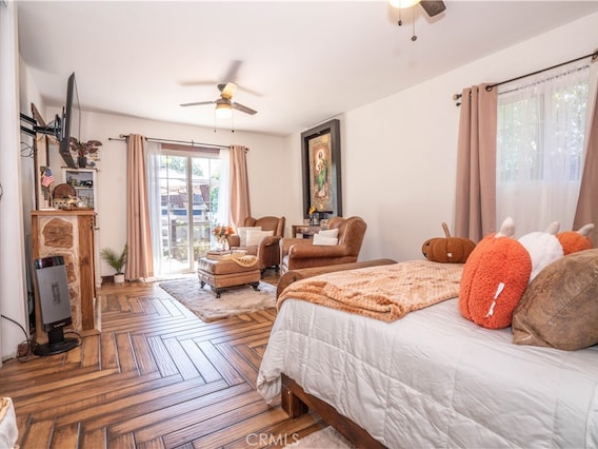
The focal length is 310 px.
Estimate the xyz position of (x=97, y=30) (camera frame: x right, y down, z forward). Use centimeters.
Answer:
(-165, -159, 253)

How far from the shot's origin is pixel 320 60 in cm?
306

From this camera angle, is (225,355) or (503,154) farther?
(503,154)

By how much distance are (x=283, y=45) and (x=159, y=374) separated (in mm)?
2796

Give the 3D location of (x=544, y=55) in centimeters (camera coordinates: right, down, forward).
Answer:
(214, -147, 262)

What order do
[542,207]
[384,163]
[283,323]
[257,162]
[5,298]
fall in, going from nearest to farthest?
[283,323], [5,298], [542,207], [384,163], [257,162]

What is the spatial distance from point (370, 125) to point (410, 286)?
3.36 metres

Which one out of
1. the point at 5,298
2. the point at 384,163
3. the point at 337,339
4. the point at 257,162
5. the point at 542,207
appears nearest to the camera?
the point at 337,339

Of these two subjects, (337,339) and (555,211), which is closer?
(337,339)

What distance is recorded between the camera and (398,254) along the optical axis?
3.95 meters

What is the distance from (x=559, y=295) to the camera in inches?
31.4

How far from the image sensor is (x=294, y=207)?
614 centimetres

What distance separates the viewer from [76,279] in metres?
2.63

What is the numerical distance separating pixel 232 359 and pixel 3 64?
2.55 meters

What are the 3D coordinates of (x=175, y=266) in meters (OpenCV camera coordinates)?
(-2.11, 0.71, 5.25)

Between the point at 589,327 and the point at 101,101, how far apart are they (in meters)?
5.11

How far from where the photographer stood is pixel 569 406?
0.65 m

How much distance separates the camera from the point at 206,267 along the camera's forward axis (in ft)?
12.4

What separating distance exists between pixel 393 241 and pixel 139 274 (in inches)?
149

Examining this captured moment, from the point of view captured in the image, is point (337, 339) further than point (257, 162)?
No

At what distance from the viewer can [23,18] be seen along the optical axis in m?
2.37

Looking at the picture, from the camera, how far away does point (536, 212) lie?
2647 mm

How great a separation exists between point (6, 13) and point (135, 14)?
2.59ft
